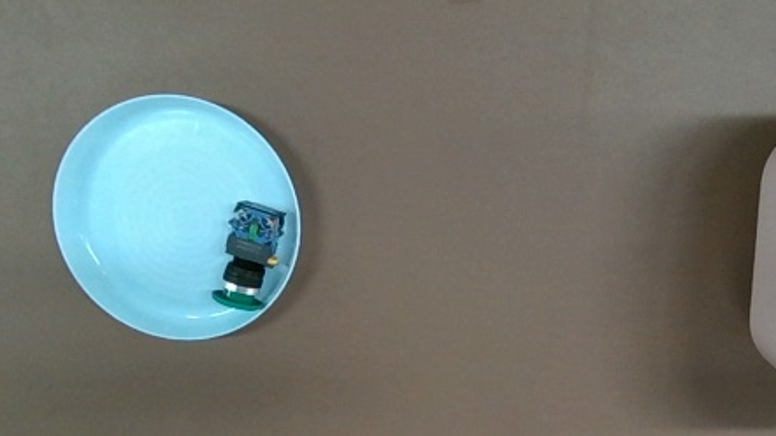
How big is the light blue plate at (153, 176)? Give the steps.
True span ≈ 18.5 cm
Opposite edges: (53, 217), (299, 217)
Span in pixels = 299 - 53 = 246 px
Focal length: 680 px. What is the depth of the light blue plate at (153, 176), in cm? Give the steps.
Depth = focal length * true span / span in pixels = 680 * 18.5 / 246 = 51.1 cm
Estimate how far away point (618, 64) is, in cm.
50.3
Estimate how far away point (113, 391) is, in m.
0.558
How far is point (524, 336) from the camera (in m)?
0.552
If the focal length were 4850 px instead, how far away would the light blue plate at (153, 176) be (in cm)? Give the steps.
Depth = focal length * true span / span in pixels = 4850 * 18.5 / 246 = 364.7 cm
